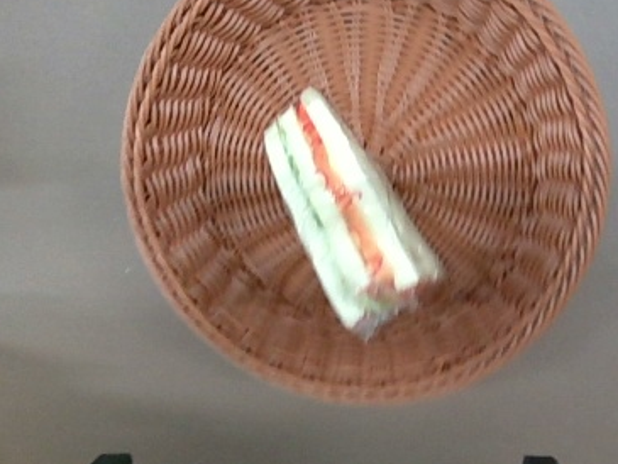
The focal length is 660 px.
Between the sandwich and the basket at pixel 442,58, the tinier object in reality is the sandwich.
In image terms, the vertical direction the basket at pixel 442,58 must move to reach the sandwich is down.
To be horizontally centred in the photo, the basket at pixel 442,58 would need to move left.
